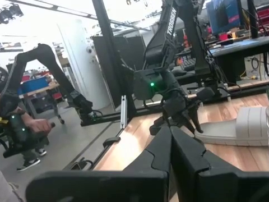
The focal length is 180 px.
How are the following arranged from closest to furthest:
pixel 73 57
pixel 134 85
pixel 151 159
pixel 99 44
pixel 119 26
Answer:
pixel 151 159 → pixel 134 85 → pixel 99 44 → pixel 73 57 → pixel 119 26

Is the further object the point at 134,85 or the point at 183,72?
the point at 183,72

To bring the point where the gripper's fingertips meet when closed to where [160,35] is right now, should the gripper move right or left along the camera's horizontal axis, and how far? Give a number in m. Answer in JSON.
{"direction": "right", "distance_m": 0.050}

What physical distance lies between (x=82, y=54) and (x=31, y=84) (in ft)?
4.55

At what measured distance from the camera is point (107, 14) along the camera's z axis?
2.470 ft

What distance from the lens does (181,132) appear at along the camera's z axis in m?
0.09

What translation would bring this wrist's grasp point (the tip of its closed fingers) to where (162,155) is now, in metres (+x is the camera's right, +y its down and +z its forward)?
(-0.011, 0.001, -0.039)

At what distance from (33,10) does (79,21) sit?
2.984 feet

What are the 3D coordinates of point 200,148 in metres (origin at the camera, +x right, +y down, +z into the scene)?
(0.028, 0.020, 0.074)

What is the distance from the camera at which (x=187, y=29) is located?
61.9 cm

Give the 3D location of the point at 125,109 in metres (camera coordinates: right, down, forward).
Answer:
(-0.035, 0.035, 0.791)

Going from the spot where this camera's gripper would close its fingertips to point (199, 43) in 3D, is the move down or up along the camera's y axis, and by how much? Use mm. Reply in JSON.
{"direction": "up", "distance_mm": 221}

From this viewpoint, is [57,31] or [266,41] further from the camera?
[57,31]

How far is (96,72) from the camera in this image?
4581mm

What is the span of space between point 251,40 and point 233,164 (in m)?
1.19

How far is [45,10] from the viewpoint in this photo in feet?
13.39

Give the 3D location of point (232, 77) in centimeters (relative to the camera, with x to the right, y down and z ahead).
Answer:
(59.7, -14.6, 105.8)

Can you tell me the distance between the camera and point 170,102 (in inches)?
18.05

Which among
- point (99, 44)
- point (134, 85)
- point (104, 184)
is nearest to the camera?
point (104, 184)

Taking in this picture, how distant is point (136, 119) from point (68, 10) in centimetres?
436.9

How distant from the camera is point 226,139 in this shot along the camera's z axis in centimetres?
41.5

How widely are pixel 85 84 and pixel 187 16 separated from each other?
403.2 centimetres

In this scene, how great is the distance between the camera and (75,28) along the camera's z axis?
4.31 metres

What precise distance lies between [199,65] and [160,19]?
234mm

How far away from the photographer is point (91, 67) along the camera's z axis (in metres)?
4.50

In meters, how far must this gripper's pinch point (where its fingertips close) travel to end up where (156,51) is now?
0.41

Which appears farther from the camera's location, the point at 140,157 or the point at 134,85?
the point at 134,85
